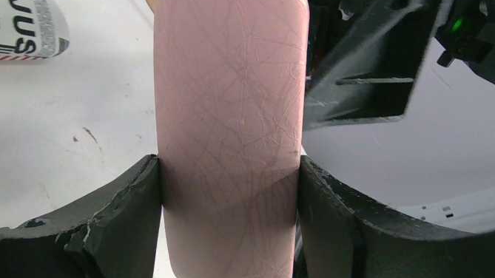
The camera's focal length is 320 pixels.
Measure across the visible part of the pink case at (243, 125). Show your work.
Actual span ~ 5.6 cm
Opposite edges: (157, 124), (301, 127)
Apparent span = sqrt((301 - 157)**2 + (127 - 124)**2) = 144 px
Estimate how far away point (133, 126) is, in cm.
32.6
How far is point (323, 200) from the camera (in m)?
0.101
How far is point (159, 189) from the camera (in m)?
0.130
